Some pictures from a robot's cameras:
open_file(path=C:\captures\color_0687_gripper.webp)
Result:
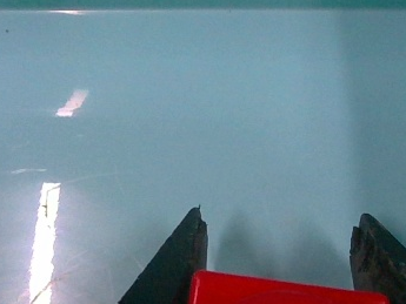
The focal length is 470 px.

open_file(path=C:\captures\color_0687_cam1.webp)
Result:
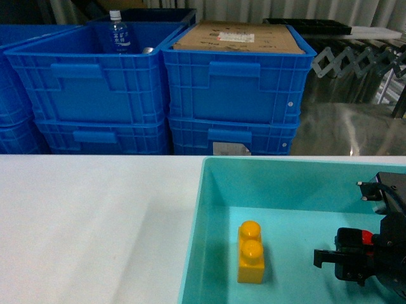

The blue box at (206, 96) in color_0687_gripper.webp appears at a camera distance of 5.0 inches.
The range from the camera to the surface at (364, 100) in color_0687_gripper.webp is 4.8 inches.
